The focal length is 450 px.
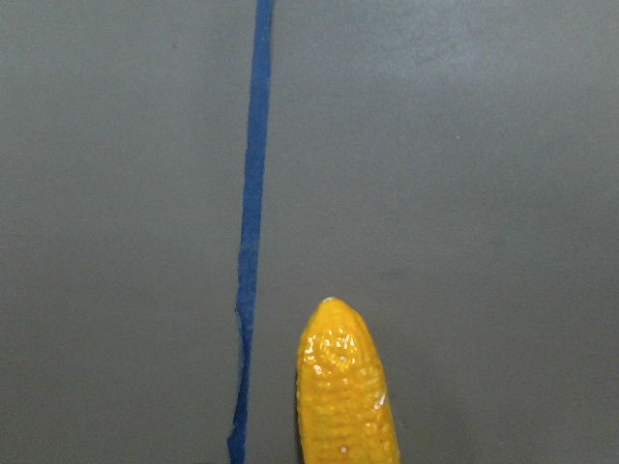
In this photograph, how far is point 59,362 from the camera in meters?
0.23

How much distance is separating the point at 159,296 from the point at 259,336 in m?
0.05

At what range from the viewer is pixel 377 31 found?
0.21m

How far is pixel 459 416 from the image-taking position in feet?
0.67

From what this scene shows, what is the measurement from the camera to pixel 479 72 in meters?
0.20

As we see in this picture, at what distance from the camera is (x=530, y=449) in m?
0.20

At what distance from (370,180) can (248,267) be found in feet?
0.24

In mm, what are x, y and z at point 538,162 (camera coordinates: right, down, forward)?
(103, -31, 202)

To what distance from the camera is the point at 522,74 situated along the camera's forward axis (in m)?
0.20

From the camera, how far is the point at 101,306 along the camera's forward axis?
22.6cm

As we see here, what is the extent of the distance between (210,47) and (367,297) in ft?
0.47

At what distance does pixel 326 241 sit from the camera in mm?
213

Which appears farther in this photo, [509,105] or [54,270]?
[54,270]

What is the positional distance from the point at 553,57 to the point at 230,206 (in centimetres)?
16.4

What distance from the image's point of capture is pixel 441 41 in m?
0.21

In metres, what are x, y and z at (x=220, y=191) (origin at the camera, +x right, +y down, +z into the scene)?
(-0.044, -0.019, 0.219)

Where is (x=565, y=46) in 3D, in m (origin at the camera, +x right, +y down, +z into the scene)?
(0.115, -0.083, 0.201)

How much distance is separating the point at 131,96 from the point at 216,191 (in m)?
0.07

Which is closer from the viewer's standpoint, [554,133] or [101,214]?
[554,133]

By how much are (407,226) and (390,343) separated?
0.06m
